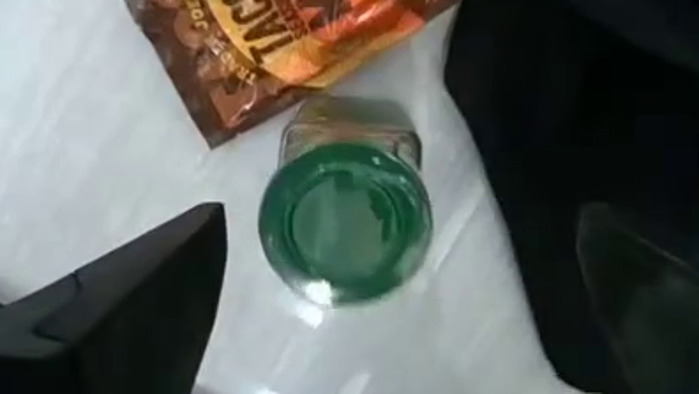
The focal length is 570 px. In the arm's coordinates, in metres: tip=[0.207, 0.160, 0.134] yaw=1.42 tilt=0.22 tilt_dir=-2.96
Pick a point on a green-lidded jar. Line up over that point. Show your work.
Green-lidded jar: at (346, 205)
Spot straight below the gripper: (408, 187)
Error right in the image ≈ -0.016 m
Error up in the image ≈ -0.004 m
Image right, in the arm's axes = (cos(yaw), sin(yaw)) = (cos(1.42), sin(1.42)) = (0.150, 0.989)
Image up, in the arm's axes = (-sin(yaw), cos(yaw)) = (-0.989, 0.150)
Move = error right × image right + error up × image up = -0.016 × (0.150, 0.989) + (-0.004) × (-0.989, 0.150) = (0.002, -0.016) m
Goal = tip + move = (0.207, 0.160) + (0.002, -0.016) = (0.209, 0.144) m
Distance to move = √(0.002² + (-0.016)²) = 0.016 m
Lined up before moving (within 0.02 m)? 0.016 < 0.02, so yes
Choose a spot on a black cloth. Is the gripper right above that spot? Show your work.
Black cloth: at (683, 57)
Spot straight below the gripper: (408, 187)
Error right in the image ≈ 0.079 m
Error up in the image ≈ 0.032 m
Image right, in the arm's axes = (cos(yaw), sin(yaw)) = (cos(1.42), sin(1.42)) = (0.150, 0.989)
Image up, in the arm's axes = (-sin(yaw), cos(yaw)) = (-0.989, 0.150)
Move = error right × image right + error up × image up = 0.079 × (0.150, 0.989) + 0.032 × (-0.989, 0.150) = (-0.020, 0.083) m
Goal = tip + move = (0.207, 0.160) + (-0.020, 0.083) = (0.187, 0.243) m
Distance to move = √((-0.020)² + 0.083²) = 0.085 m
Lined up (within 0.02 m)? 0.085 ≥ 0.02, so no
